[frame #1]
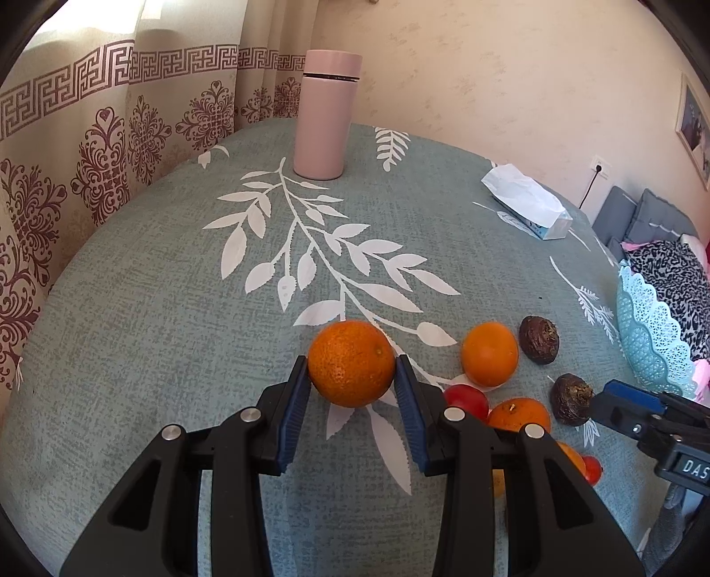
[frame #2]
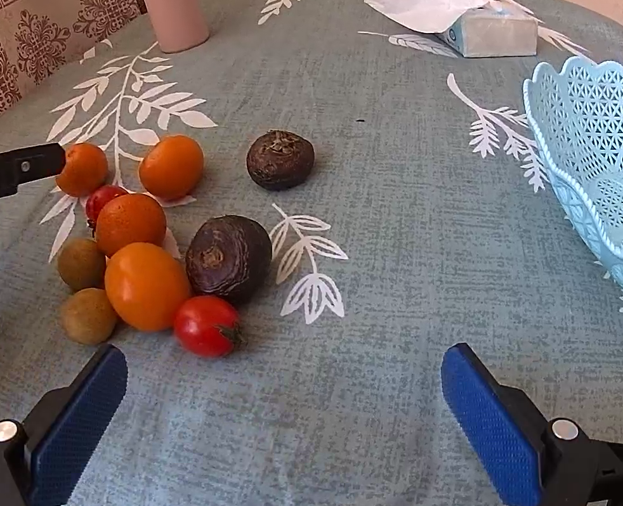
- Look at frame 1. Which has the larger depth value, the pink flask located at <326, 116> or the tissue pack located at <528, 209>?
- the tissue pack
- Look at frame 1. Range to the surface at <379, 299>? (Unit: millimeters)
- 188 millimetres
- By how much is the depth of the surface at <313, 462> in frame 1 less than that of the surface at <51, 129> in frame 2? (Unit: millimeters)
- 194 millimetres
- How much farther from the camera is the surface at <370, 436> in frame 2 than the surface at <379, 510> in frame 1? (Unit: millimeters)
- 35 millimetres
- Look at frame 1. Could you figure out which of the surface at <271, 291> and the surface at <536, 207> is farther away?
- the surface at <536, 207>
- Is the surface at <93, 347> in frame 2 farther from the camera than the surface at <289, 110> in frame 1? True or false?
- false
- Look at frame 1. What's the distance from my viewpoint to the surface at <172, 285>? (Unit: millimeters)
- 151 millimetres
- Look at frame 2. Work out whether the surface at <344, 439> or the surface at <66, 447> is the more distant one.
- the surface at <344, 439>
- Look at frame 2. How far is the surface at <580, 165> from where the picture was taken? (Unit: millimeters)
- 199 millimetres
